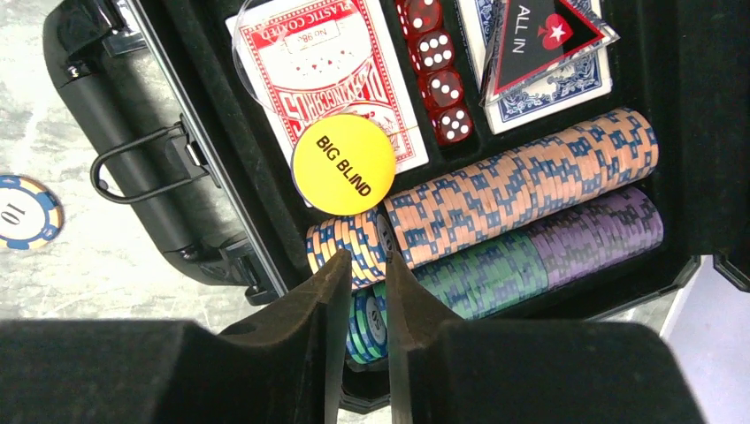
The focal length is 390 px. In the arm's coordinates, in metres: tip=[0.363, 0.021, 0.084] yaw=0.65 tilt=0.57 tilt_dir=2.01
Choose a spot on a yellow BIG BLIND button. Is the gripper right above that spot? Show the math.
Yellow BIG BLIND button: at (345, 163)
Spot straight below the gripper: (360, 224)
Gap right in the image: about -0.006 m
Gap up in the image: about 0.028 m
Image right, in the arm's axes = (cos(yaw), sin(yaw)) = (cos(0.65), sin(0.65)) = (0.796, 0.605)
Image up, in the arm's axes = (-sin(yaw), cos(yaw)) = (-0.605, 0.796)
Move = gap right * image right + gap up * image up = -0.006 * (0.796, 0.605) + 0.028 * (-0.605, 0.796) = (-0.022, 0.019) m
New position = tip + move = (0.363, 0.021) + (-0.022, 0.019) = (0.341, 0.040) m
Length of the move = sqrt((-0.022)^2 + 0.019^2) = 0.029 m
Lined up (within 0.02 m)? 0.029 >= 0.02, so no
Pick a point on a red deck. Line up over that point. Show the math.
Red deck: at (332, 75)
Spot straight below the gripper: (360, 224)
Gap right in the image: about -0.010 m
Gap up in the image: about 0.068 m
Image right, in the arm's axes = (cos(yaw), sin(yaw)) = (cos(0.65), sin(0.65)) = (0.796, 0.605)
Image up, in the arm's axes = (-sin(yaw), cos(yaw)) = (-0.605, 0.796)
Move = gap right * image right + gap up * image up = -0.010 * (0.796, 0.605) + 0.068 * (-0.605, 0.796) = (-0.049, 0.048) m
New position = tip + move = (0.363, 0.021) + (-0.049, 0.048) = (0.314, 0.069) m
Length of the move = sqrt((-0.049)^2 + 0.048^2) = 0.069 m
Lined up before moving (within 0.02 m)? 0.069 >= 0.02, so no
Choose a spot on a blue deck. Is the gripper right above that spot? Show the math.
Blue deck: at (548, 88)
Spot straight below the gripper: (360, 224)
Gap right in the image: about 0.096 m
Gap up in the image: about 0.062 m
Image right, in the arm's axes = (cos(yaw), sin(yaw)) = (cos(0.65), sin(0.65)) = (0.796, 0.605)
Image up, in the arm's axes = (-sin(yaw), cos(yaw)) = (-0.605, 0.796)
Move = gap right * image right + gap up * image up = 0.096 * (0.796, 0.605) + 0.062 * (-0.605, 0.796) = (0.039, 0.107) m
New position = tip + move = (0.363, 0.021) + (0.039, 0.107) = (0.402, 0.128) m
Length of the move = sqrt(0.039^2 + 0.107^2) = 0.114 m
Lined up (within 0.02 m)? 0.114 >= 0.02, so no
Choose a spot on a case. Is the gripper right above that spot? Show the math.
Case: at (124, 146)
Spot straight below the gripper: (360, 224)
Gap right in the image: about -0.105 m
Gap up in the image: about 0.038 m
Image right, in the arm's axes = (cos(yaw), sin(yaw)) = (cos(0.65), sin(0.65)) = (0.796, 0.605)
Image up, in the arm's axes = (-sin(yaw), cos(yaw)) = (-0.605, 0.796)
Move = gap right * image right + gap up * image up = -0.105 * (0.796, 0.605) + 0.038 * (-0.605, 0.796) = (-0.107, -0.033) m
New position = tip + move = (0.363, 0.021) + (-0.107, -0.033) = (0.256, -0.012) m
Length of the move = sqrt((-0.107)^2 + (-0.033)^2) = 0.112 m
Lined up (within 0.02 m)? 0.112 >= 0.02, so no
